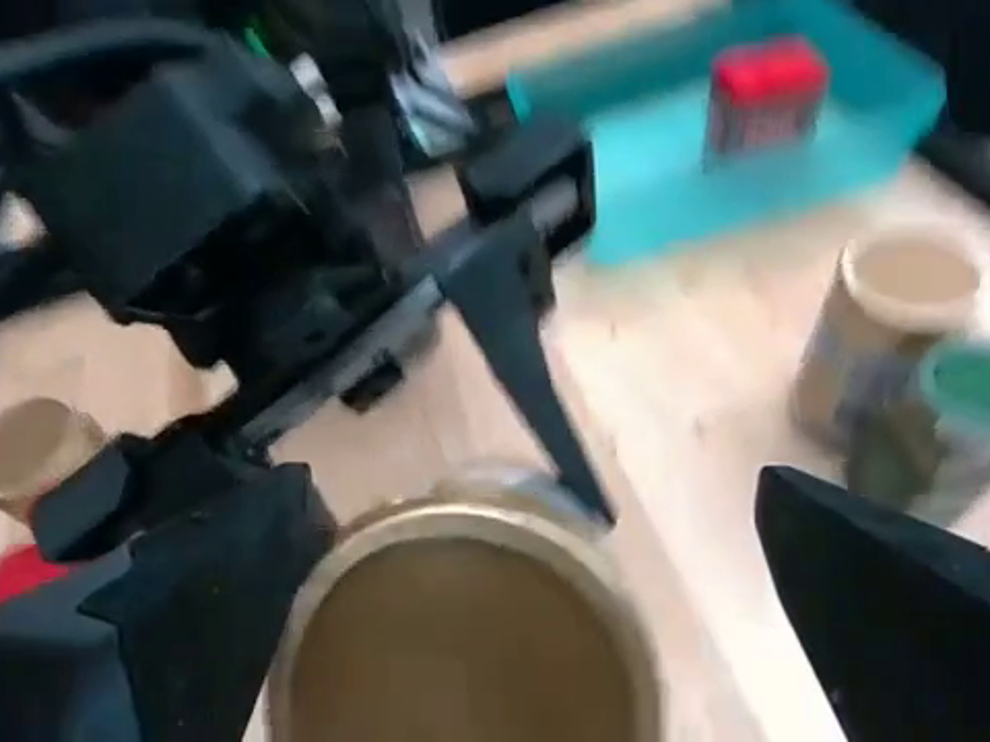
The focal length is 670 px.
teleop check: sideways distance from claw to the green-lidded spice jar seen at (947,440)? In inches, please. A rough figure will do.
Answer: Just about 7 inches right.
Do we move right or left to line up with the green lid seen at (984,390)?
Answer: From what I can see, right.
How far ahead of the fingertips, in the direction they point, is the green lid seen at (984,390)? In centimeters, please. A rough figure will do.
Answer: 14 centimeters along the approach axis.
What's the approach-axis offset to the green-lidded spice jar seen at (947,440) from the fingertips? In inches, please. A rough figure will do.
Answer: Around 6 inches to go.
